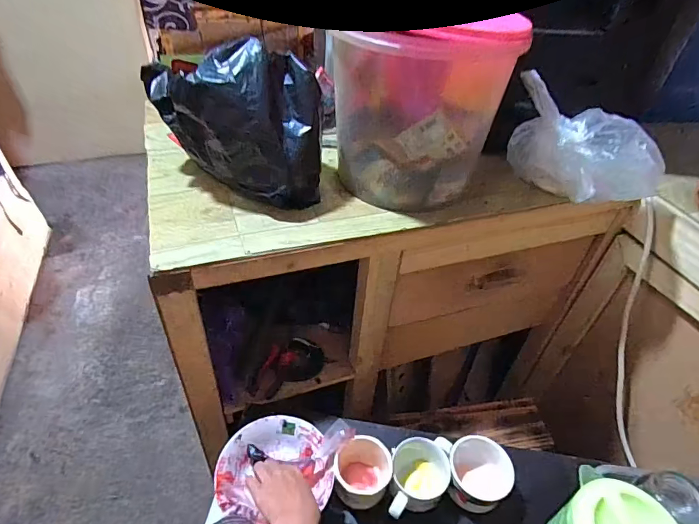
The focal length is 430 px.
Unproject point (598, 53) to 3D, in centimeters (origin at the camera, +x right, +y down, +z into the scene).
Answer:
(37.6, -31.6, 65.1)

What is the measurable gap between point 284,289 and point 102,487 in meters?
0.924

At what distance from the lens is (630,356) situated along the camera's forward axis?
0.816 meters

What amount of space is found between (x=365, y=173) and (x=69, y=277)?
5.663 feet

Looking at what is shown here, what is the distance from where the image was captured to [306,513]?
1.508 feet

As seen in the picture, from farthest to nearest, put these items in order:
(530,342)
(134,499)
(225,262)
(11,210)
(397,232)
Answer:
(11,210)
(134,499)
(530,342)
(397,232)
(225,262)

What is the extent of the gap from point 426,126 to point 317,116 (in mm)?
147

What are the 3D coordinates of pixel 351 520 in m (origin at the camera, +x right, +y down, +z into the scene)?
(0.002, 0.352, 0.586)

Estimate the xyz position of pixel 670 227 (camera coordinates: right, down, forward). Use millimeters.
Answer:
(516, -55, 692)

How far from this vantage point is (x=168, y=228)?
1.852 ft

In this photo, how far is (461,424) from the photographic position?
2.666 ft

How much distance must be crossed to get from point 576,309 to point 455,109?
22.86 inches

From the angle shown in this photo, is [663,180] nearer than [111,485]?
Yes

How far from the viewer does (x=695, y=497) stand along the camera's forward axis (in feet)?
1.742

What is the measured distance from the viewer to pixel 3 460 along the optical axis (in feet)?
4.187

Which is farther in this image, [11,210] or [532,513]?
[11,210]

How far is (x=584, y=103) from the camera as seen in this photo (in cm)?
69.4

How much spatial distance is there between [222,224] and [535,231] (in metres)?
0.493

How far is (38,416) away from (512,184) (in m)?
1.553

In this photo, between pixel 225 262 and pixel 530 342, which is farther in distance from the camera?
pixel 530 342

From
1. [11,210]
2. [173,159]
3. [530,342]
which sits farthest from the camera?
[11,210]

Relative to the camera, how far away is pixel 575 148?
1.940 feet

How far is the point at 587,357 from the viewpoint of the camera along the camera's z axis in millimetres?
908
